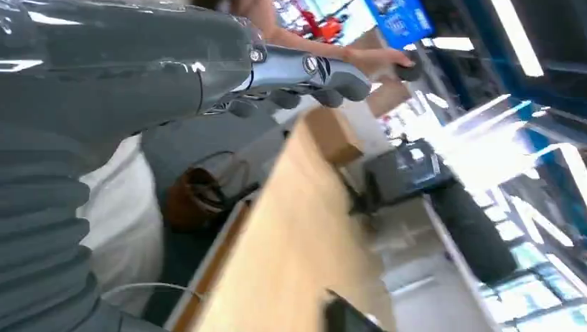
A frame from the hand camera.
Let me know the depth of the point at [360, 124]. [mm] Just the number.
1532
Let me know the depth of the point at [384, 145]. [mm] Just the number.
1570
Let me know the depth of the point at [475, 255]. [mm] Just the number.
842
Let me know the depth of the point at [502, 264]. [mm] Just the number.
848
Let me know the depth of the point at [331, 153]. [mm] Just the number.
1336
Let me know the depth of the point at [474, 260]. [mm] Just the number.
842
